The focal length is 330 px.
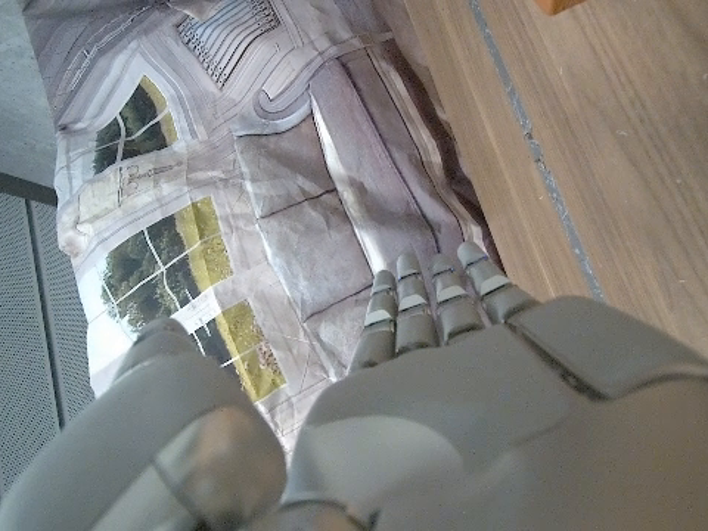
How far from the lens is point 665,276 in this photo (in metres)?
0.176

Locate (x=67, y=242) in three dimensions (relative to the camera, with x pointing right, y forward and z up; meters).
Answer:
(-0.548, 0.697, 0.039)

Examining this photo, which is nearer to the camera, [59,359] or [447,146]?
[447,146]

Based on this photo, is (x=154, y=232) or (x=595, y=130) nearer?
(x=595, y=130)

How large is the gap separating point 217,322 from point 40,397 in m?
1.044

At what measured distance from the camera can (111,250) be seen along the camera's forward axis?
63.1cm

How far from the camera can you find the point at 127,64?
2.430ft

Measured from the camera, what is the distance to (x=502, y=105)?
329 mm

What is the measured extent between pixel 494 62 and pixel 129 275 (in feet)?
2.122

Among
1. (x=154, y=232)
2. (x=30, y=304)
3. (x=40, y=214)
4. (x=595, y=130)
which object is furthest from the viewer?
(x=40, y=214)

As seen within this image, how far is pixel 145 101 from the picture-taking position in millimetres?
769

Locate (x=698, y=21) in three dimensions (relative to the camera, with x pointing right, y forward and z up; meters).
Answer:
(0.136, 0.120, 0.089)

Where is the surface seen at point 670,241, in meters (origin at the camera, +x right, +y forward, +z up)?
(0.174, 0.165, 0.012)

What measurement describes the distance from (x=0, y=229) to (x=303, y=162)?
1.292 m

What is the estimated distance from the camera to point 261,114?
678 mm

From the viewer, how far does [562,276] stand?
0.312 m

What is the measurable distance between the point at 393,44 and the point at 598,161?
51.9 cm

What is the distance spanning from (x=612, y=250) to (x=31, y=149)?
5.661 ft

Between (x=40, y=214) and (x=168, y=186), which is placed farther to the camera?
(x=40, y=214)

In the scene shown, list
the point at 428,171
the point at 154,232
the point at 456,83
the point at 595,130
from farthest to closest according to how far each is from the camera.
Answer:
the point at 154,232 → the point at 428,171 → the point at 456,83 → the point at 595,130

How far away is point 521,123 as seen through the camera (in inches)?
11.78

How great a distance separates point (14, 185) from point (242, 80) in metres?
1.235

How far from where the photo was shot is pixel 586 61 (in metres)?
0.188
